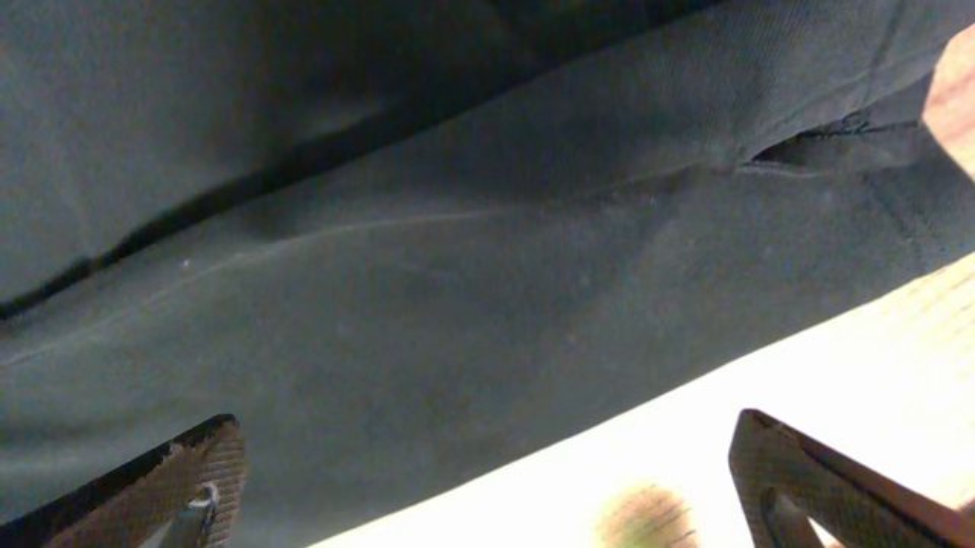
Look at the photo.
**Question:** Please report the distance between the fingertips and the black fabric at pixel column 431, row 306. Answer in cm. Answer in JSON.
**Answer:** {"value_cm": 7.6}

